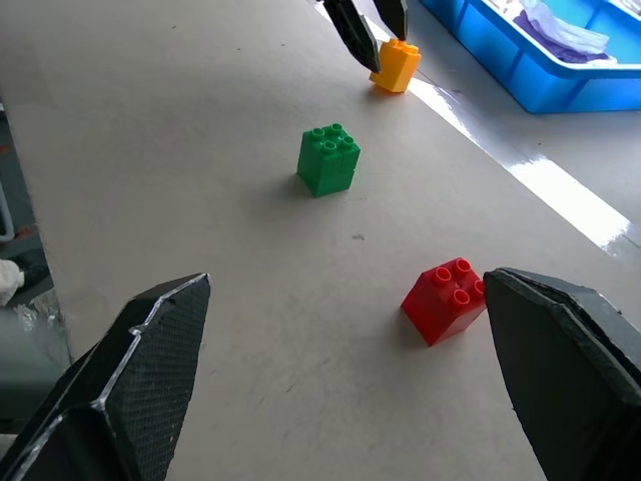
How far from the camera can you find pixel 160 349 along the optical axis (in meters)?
0.072

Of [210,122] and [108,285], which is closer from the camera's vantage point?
[108,285]

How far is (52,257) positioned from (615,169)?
454mm

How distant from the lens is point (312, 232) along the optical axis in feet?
0.853

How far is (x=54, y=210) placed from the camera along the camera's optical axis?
0.794 feet

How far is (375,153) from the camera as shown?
318mm

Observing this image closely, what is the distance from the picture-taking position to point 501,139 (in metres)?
0.357

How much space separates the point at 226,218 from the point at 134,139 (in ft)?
0.341

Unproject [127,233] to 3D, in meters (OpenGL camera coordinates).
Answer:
(-0.113, 0.007, -0.239)

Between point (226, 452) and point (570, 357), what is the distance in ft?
0.505

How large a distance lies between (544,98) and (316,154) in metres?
0.262

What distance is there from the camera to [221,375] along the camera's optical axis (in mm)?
195

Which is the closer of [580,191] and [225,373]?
[225,373]

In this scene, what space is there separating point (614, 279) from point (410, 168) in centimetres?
16.5

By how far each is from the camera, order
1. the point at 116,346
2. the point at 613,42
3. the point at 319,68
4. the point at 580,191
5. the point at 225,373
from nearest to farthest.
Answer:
the point at 116,346 < the point at 225,373 < the point at 580,191 < the point at 319,68 < the point at 613,42

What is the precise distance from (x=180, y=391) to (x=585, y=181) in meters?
0.378

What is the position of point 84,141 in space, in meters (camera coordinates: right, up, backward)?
(-0.166, 0.076, -0.282)

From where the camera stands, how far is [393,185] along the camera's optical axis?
29.8 centimetres

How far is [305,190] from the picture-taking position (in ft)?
0.927

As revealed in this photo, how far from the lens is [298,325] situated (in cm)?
21.8

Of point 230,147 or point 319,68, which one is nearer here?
point 230,147

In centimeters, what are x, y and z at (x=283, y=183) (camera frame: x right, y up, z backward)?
(-2.0, 4.4, -28.4)

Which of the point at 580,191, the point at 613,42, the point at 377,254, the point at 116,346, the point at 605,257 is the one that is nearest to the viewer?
the point at 116,346
